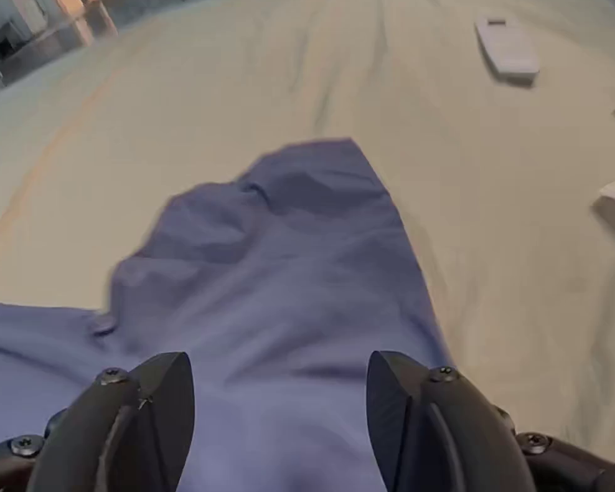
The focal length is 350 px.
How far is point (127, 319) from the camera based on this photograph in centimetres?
22.8

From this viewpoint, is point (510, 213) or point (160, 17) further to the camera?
point (160, 17)

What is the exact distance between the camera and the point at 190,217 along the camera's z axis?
24.9cm

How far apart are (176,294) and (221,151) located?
5.85 inches

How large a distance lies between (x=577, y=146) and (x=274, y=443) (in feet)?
0.95

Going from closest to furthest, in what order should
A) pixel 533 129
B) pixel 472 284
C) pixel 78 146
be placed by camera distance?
pixel 472 284, pixel 533 129, pixel 78 146

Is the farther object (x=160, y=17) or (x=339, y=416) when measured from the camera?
(x=160, y=17)

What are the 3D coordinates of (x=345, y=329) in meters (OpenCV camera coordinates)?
(0.021, 0.045, 0.189)

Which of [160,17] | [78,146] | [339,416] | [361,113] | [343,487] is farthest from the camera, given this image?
[160,17]

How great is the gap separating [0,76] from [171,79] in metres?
2.89

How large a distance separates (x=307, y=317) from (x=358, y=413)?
5.9cm

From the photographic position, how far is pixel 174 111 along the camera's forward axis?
37.5 cm

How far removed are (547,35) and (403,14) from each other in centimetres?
18.2

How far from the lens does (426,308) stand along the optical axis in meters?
0.18

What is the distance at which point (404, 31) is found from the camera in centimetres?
34.9

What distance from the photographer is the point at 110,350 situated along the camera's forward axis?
22.2 centimetres

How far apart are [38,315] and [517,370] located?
366 mm

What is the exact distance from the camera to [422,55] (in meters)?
0.32

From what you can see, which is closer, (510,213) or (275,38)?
(510,213)

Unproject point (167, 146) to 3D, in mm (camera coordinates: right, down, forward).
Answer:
(-147, -103, 340)

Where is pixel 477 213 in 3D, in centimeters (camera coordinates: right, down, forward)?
(11.2, -1.9, 21.6)

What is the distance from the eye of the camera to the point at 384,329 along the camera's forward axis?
0.18 metres

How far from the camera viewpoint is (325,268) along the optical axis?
0.685 feet
